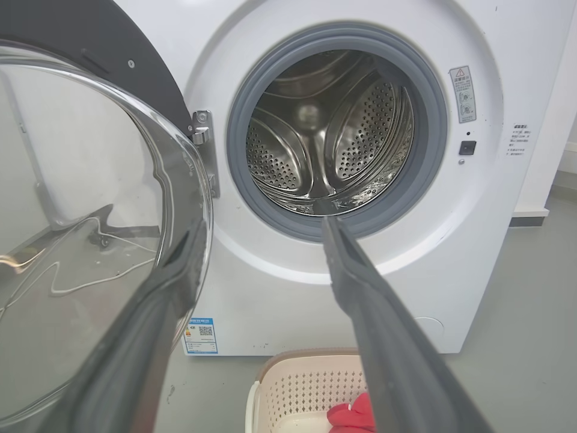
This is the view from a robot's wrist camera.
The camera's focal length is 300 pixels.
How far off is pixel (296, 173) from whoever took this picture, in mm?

About 859 mm

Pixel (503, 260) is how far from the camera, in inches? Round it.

About 40 in

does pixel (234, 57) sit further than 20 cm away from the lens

Yes

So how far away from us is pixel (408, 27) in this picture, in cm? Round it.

About 39 cm

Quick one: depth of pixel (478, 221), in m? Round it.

About 0.51 m

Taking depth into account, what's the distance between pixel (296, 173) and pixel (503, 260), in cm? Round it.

About 75 cm

